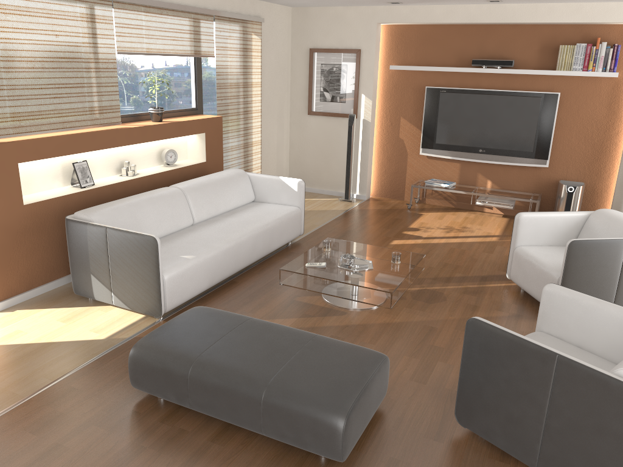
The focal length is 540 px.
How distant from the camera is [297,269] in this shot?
162 inches

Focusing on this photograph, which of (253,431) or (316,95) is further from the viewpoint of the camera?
(316,95)

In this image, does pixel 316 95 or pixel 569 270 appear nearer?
pixel 569 270

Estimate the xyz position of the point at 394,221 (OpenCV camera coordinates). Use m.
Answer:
(1.01, -0.15, 6.56)

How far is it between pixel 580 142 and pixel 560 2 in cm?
161

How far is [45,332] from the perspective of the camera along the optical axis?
3674 mm

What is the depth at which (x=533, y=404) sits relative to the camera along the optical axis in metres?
2.42

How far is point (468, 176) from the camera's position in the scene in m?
7.09

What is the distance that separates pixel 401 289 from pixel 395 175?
3802 mm

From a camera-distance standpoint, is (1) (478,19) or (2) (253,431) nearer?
(2) (253,431)

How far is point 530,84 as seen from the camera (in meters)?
6.48

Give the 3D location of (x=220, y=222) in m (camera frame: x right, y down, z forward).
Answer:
(-0.84, -0.10, 4.99)

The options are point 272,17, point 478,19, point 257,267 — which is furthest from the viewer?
point 272,17

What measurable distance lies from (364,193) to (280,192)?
216cm

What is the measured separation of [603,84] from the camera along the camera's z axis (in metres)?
6.16

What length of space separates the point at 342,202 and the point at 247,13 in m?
2.67

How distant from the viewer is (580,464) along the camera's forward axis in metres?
2.29

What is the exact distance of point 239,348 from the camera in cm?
287

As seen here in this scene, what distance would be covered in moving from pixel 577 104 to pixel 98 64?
5.22 metres

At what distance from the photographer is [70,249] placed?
404cm

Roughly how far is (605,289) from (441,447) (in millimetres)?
2115

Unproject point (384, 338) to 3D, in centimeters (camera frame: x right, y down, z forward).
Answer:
(50, 73, 374)

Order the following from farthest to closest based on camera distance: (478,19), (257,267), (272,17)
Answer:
(272,17)
(478,19)
(257,267)
